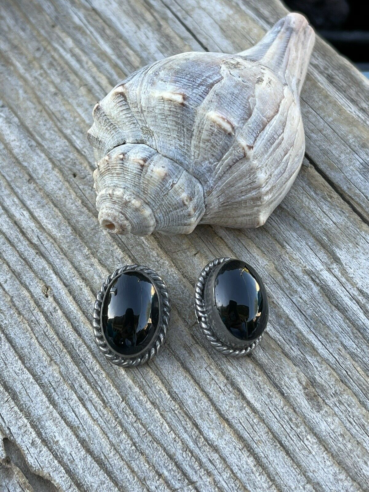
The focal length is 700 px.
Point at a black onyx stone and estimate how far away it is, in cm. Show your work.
Pixel: (130, 313)
Endpoints: (126, 355), (134, 271)
Size in the image = sqrt((134 - 126)^2 + (355 - 271)^2) = 84 px
Actual size: about 1.8 cm
Depth = focal length * actual size / size in the image = 700 * 1.8 / 84 = 15.0 cm
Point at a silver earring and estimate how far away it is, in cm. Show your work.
Pixel: (231, 306)
Endpoints: (222, 258), (240, 356)
Size in the image = sqrt((240 - 222)^2 + (356 - 258)^2) = 100 px
Actual size: about 2.1 cm
Depth = focal length * actual size / size in the image = 700 * 2.1 / 100 = 14.7 cm
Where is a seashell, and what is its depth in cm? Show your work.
Pixel: (204, 137)
Endpoints: (98, 210), (312, 46)
Size in the image = sqrt((312 - 98)^2 + (210 - 46)^2) = 270 px
Actual size: about 6.1 cm
Depth = focal length * actual size / size in the image = 700 * 6.1 / 270 = 15.8 cm
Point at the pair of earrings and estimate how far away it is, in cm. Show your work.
Pixel: (150, 311)
Endpoints: (94, 319), (267, 302)
Size in the image = sqrt((267 - 94)^2 + (319 - 302)^2) = 174 px
Actual size: about 3.7 cm
Depth = focal length * actual size / size in the image = 700 * 3.7 / 174 = 14.9 cm
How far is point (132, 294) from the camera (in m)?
0.149
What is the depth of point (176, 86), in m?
0.153
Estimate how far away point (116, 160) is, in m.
0.157
